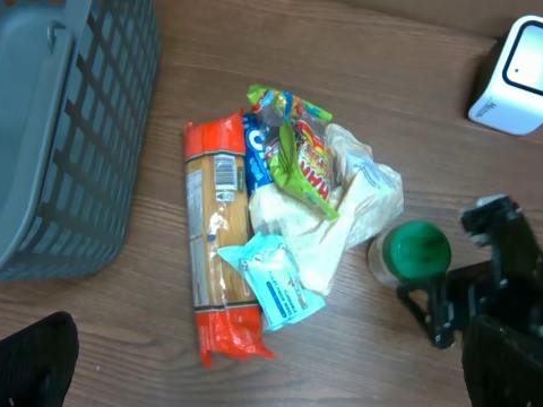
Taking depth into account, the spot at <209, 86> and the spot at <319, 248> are 28 cm apart.
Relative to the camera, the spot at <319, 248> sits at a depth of 42 cm.
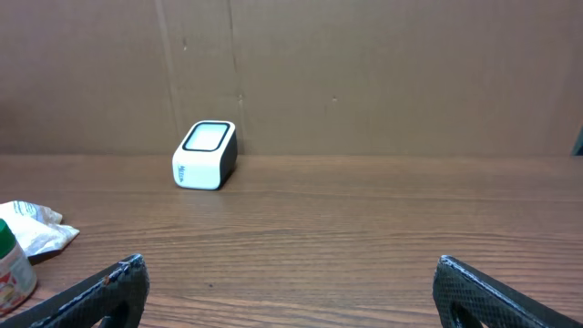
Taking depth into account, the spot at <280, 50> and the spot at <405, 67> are 24 cm apart.
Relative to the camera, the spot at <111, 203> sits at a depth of 49 cm.
